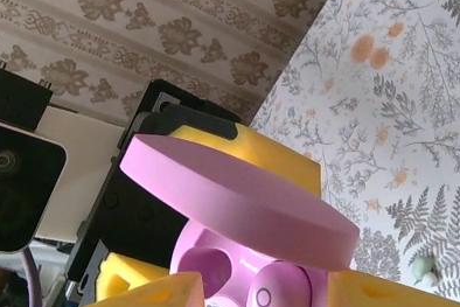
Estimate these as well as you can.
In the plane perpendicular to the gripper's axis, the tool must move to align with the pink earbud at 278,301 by 0.3 centimetres to the right and 0.6 centimetres down.
